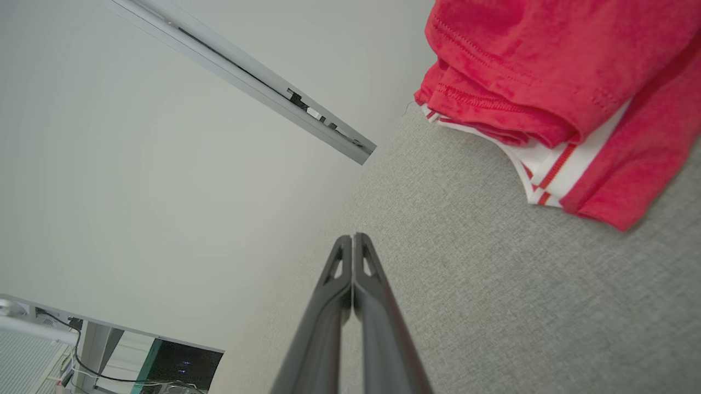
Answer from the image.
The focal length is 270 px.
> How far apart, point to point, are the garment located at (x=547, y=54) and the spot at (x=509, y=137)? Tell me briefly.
Close to 47 mm.
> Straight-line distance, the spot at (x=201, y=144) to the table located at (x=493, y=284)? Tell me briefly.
approx 602 mm
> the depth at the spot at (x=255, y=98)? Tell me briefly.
534 mm, roughly.
